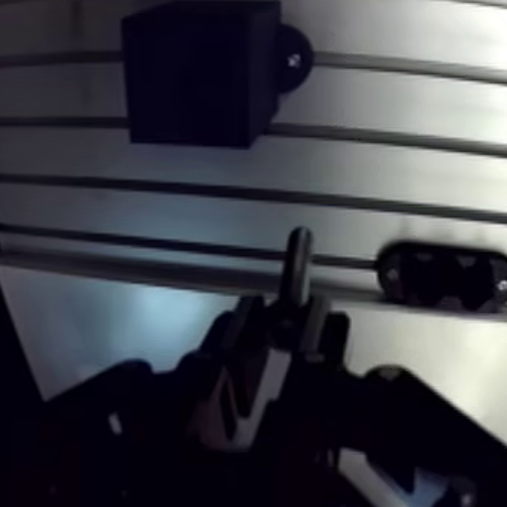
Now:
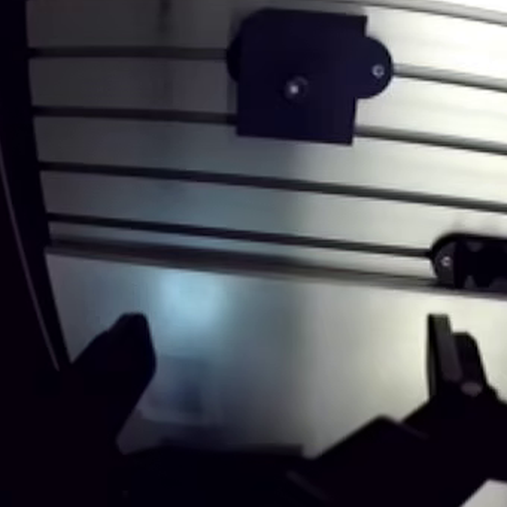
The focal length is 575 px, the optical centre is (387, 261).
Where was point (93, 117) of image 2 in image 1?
[25, 126]
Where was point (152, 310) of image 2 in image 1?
[97, 323]
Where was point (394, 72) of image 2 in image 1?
[315, 61]
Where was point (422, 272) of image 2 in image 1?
[368, 285]
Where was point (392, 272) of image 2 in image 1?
[335, 285]
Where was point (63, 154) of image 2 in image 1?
[2, 164]
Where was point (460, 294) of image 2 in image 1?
[409, 311]
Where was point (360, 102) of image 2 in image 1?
[280, 97]
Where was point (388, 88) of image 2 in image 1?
[308, 80]
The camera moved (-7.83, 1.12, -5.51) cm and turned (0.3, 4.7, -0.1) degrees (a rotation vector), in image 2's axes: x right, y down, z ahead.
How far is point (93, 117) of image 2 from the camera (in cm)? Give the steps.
Match in image 1: (25, 126)
Lens distortion: too large to triangulate
Estimated depth ≈ 40.5 cm
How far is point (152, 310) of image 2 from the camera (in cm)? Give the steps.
Match in image 1: (97, 323)
Lens distortion: too large to triangulate
Estimated depth ≈ 48.6 cm
